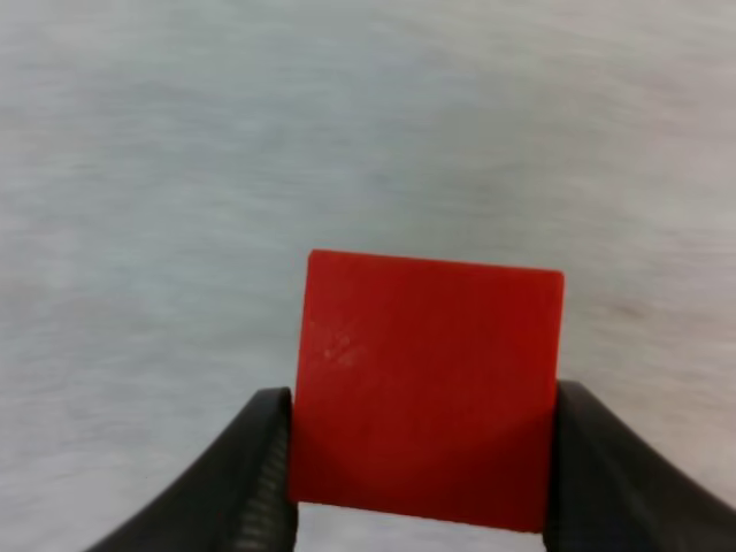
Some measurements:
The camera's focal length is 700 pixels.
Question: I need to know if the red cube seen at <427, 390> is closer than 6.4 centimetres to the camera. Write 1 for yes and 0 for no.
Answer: 0

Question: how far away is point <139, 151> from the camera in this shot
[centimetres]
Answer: 34.4 centimetres

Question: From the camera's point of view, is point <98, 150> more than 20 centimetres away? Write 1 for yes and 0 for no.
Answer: 1

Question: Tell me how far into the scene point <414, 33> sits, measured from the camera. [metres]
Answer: 0.359 metres

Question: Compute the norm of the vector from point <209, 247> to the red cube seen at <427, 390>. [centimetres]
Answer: 23.7 centimetres

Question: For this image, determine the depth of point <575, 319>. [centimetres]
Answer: 32.6 centimetres

